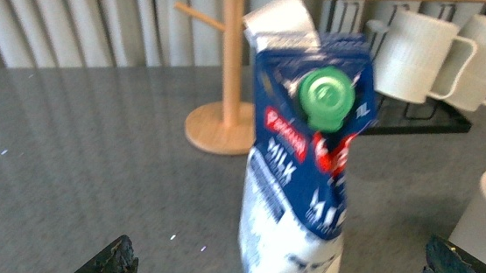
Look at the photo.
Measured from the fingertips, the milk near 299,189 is 11.3 centimetres away.
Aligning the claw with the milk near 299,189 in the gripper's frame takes 2.6 centimetres to the right and 4.8 centimetres down.
